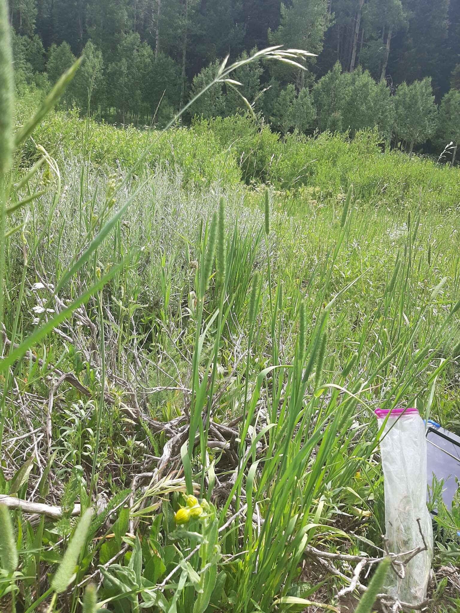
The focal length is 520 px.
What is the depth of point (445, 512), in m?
0.711
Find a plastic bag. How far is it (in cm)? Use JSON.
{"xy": [406, 500], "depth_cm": 66.0}
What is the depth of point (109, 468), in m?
0.751
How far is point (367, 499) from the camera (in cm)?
76.1
